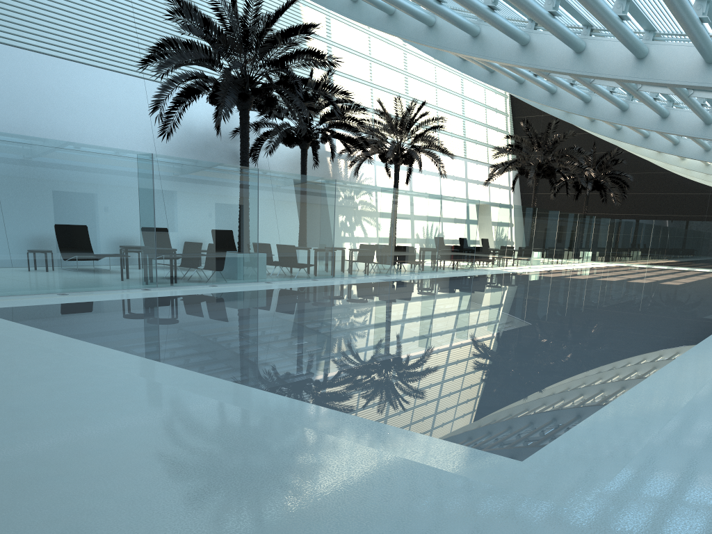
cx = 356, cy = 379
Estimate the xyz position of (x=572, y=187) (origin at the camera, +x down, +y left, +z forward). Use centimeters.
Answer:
(-1155, -1300, 3637)

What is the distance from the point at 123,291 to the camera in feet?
38.5

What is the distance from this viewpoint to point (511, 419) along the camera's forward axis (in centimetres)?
482

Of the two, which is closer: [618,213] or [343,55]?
[343,55]

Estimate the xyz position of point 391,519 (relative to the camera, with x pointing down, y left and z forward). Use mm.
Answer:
(683, -176, 2974)

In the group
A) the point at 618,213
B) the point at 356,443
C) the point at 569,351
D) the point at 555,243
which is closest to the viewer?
the point at 356,443

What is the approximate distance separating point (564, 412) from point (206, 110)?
19.9 m

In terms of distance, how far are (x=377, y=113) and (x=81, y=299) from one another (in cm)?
1924

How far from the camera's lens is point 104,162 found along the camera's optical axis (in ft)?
36.9

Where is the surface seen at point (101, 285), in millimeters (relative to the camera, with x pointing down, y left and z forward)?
(-1813, 4894, 11642)

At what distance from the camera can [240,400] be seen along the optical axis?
16.3 ft

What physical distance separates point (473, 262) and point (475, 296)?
9.76 m

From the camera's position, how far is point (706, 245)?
3434cm

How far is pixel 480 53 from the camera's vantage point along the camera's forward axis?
1049cm

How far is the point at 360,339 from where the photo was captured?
26.3ft

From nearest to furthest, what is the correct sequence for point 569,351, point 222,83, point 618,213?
point 569,351, point 222,83, point 618,213

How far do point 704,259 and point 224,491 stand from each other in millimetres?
38187

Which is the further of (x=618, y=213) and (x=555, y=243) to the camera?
(x=618, y=213)

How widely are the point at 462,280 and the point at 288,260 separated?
6.09 m

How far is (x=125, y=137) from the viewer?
1858cm

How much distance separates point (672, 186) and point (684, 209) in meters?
1.55

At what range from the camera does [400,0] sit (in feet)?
32.9
